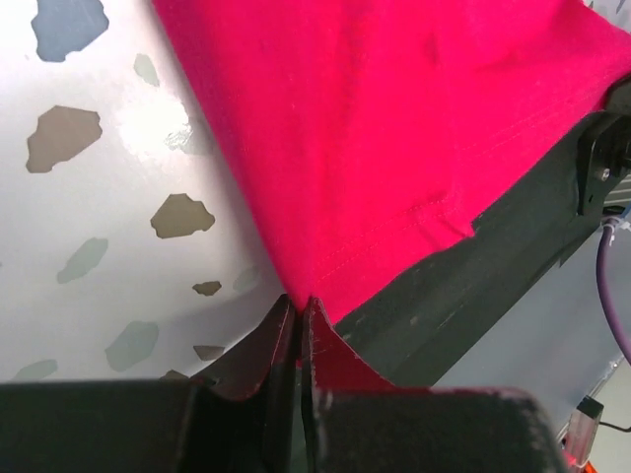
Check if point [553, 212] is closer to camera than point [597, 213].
yes
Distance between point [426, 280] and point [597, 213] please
around 22.2 cm
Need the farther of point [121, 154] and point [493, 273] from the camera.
point [493, 273]
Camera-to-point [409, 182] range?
around 16.3 cm
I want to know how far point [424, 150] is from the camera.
around 16.0 cm
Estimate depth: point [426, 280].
around 21.3 cm
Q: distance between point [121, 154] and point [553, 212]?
around 28.5 cm
